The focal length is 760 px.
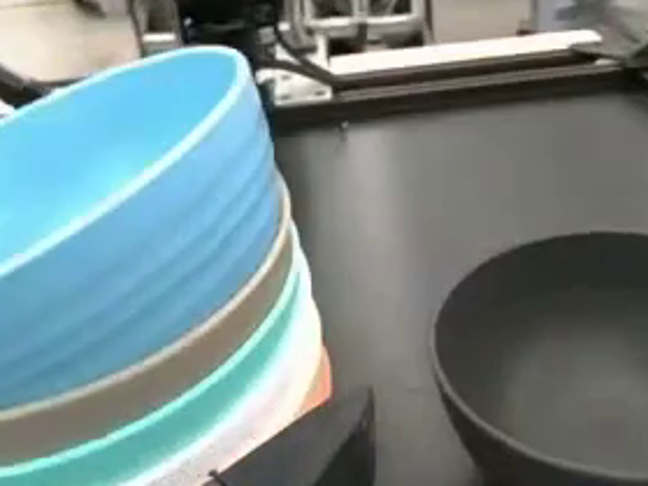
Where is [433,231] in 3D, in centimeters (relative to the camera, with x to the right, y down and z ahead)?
(7.2, -0.7, 49.0)

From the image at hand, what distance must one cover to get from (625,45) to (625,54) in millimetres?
30

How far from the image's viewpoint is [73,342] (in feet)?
0.59

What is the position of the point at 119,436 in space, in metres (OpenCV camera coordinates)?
(-0.050, 0.048, 0.195)

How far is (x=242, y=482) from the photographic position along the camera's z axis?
0.07 metres

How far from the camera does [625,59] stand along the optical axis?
0.65 m

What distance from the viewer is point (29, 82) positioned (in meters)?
0.66

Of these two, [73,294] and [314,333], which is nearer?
[73,294]

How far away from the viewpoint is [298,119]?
26.18 inches

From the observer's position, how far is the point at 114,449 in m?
0.20

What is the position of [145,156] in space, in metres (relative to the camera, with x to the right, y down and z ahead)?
(-0.065, -0.031, 0.297)

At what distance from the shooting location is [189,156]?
185 mm

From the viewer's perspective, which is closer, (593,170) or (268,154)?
(268,154)

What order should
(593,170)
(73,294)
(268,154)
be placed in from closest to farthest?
(73,294) < (268,154) < (593,170)

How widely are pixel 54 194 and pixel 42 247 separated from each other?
0.14 meters

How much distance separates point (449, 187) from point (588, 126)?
15.0 cm

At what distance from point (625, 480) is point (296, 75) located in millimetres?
550

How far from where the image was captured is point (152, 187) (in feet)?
0.58

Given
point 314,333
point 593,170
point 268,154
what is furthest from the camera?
point 593,170

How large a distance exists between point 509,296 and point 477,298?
2.1 cm

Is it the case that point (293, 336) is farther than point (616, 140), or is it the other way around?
point (616, 140)

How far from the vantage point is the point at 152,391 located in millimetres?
194

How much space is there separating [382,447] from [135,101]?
0.581ft
